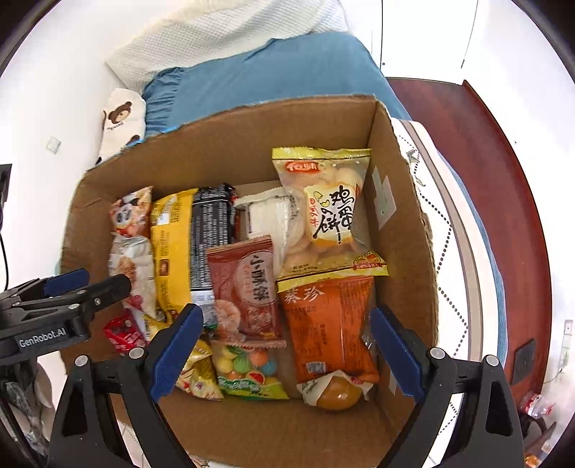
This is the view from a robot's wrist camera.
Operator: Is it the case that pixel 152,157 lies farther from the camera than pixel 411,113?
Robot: No
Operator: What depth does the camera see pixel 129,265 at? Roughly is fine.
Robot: Roughly 0.17 metres
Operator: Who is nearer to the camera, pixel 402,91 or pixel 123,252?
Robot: Pixel 123,252
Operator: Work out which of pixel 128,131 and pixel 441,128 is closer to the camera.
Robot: Pixel 128,131
